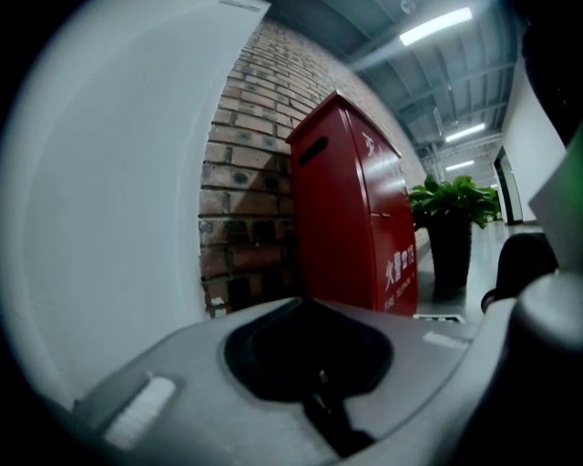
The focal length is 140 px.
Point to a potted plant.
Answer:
[451,205]

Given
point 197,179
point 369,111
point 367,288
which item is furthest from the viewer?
point 369,111

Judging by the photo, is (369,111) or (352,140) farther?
(369,111)

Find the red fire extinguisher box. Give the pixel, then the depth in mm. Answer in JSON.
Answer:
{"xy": [351, 210], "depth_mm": 203}

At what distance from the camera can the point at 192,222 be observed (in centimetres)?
22.6

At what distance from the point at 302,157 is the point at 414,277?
18.64 inches

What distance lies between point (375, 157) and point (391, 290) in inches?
10.45

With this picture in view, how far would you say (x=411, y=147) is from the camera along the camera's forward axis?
210.7 cm

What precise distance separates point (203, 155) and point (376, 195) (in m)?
0.355

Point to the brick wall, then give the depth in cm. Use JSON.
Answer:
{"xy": [245, 173], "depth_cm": 29.4}

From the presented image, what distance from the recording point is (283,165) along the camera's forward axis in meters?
0.355

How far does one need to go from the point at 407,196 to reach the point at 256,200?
1.475 ft

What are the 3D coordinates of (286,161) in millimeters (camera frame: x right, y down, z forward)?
(-28, -195, 361)

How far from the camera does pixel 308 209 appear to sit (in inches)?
11.65

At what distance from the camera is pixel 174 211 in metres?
0.207

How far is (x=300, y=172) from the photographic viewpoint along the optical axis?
31.5cm

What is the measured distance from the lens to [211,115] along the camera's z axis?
9.85 inches

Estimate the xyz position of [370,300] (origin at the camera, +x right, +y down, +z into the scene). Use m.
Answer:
(0.108, 0.103, 0.174)

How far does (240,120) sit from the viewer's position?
0.294 m

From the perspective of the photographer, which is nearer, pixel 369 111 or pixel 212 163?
pixel 212 163
